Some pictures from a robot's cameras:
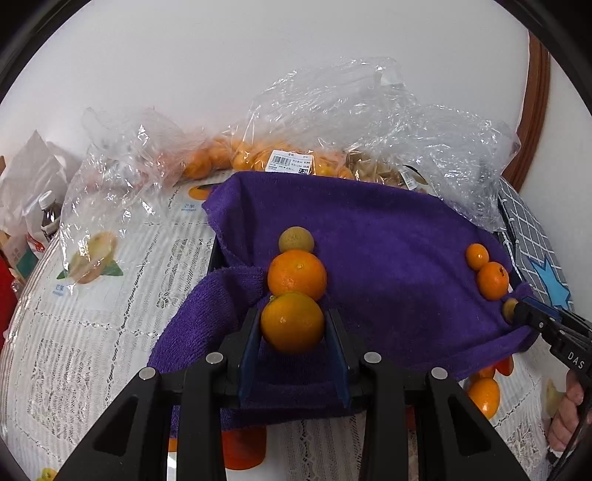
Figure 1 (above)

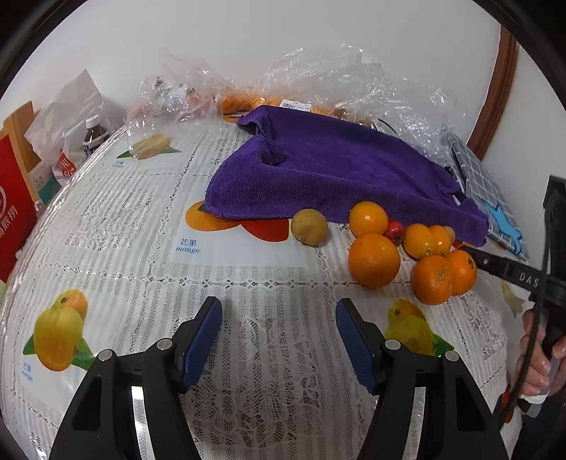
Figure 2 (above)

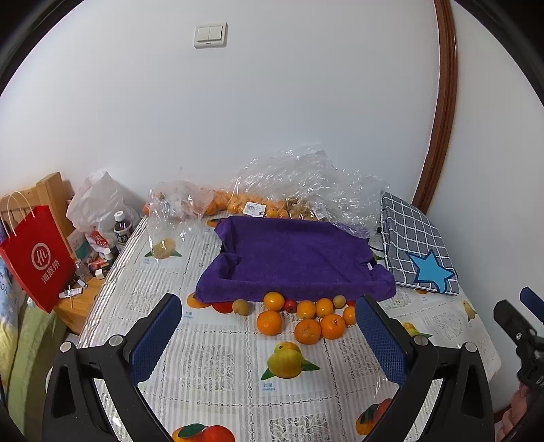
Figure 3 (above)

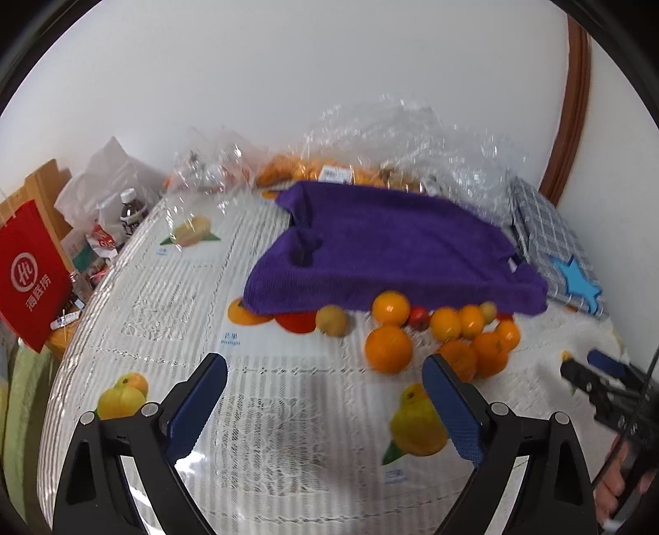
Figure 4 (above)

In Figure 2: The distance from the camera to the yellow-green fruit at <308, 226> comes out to 152 millimetres.
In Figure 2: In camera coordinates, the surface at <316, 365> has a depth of 106 millimetres.
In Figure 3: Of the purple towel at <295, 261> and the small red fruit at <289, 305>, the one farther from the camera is the purple towel.
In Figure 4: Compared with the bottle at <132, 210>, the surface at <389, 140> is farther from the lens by 77 millimetres.
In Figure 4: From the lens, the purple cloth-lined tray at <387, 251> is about 306 millimetres away.
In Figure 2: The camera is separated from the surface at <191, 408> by 79 millimetres.
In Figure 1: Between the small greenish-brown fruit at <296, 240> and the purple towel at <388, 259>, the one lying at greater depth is the purple towel.
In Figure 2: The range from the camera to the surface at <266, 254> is 151 millimetres.
